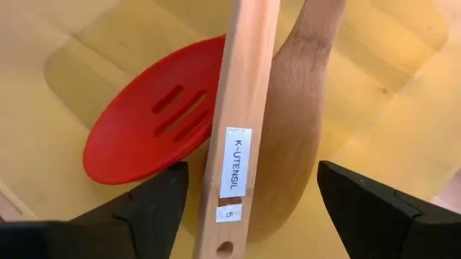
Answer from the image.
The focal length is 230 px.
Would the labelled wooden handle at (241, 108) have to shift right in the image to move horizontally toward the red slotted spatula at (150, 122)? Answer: no
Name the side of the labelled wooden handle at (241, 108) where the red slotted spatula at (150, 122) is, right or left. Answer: left
